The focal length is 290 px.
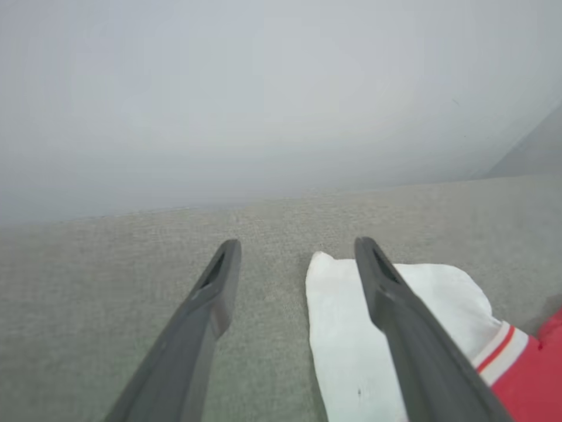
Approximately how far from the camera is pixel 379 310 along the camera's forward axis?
81 mm

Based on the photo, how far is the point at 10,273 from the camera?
0.207m

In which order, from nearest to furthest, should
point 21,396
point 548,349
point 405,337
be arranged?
point 405,337 → point 21,396 → point 548,349

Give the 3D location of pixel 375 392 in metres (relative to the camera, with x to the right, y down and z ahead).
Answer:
(0.062, 0.120, 0.189)

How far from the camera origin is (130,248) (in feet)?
0.773

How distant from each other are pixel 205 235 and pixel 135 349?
0.096 m

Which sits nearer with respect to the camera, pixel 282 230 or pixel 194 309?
pixel 194 309

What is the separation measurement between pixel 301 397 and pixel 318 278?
86 millimetres

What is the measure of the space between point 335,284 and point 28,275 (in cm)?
22.4

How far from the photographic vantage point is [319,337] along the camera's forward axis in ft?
0.683

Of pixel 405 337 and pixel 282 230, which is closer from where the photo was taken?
pixel 405 337

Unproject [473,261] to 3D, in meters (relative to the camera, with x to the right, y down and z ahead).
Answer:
(0.203, 0.053, 0.292)

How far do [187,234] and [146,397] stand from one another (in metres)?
0.197

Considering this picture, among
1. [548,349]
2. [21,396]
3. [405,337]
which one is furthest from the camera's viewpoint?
[548,349]

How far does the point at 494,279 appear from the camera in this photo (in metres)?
0.279

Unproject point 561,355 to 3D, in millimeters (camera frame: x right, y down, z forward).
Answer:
(242, 126, 229)

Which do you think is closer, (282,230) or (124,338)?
(124,338)

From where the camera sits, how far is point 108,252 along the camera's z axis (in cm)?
23.0

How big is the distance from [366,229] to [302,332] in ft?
0.412

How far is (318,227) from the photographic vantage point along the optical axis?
0.906 ft

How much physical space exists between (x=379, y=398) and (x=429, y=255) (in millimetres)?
152

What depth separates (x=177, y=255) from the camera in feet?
0.778

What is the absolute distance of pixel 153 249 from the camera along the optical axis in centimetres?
23.8
